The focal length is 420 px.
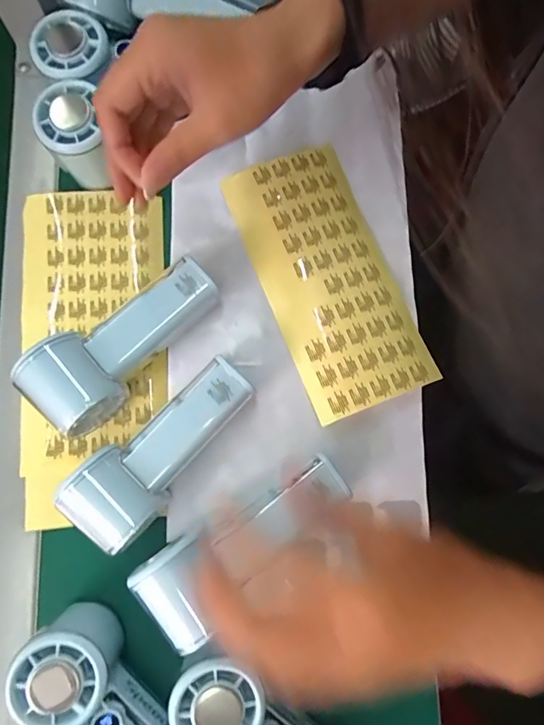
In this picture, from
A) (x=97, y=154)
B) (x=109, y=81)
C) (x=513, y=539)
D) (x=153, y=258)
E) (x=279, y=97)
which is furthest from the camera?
(x=513, y=539)

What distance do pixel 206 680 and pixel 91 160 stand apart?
14.55 inches

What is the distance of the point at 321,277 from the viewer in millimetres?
342

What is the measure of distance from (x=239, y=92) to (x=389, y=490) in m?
0.28

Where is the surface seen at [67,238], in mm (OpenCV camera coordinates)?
(-167, -100, 354)

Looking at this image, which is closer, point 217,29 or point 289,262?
point 217,29

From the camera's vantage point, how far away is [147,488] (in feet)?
0.94

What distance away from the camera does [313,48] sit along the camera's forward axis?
25.5cm

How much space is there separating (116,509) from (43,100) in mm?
300

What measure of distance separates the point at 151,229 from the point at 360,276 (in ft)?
0.57

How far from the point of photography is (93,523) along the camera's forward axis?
0.27 metres

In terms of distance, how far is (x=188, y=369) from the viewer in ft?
1.08

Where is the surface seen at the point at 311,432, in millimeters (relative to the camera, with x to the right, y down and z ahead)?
(31, 56, 325)

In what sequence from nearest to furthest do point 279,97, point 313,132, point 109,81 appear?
point 109,81 → point 279,97 → point 313,132

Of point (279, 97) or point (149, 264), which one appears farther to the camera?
point (149, 264)

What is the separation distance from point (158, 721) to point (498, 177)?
493 mm

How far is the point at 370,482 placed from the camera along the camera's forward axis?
322 mm

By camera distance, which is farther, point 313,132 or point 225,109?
point 313,132

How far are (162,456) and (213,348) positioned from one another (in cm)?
9.2

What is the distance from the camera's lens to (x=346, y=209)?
0.36 m

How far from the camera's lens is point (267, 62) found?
244 millimetres

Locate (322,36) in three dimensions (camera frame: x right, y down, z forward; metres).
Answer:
(0.029, -0.183, 0.255)

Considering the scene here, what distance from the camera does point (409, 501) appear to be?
12.63 inches
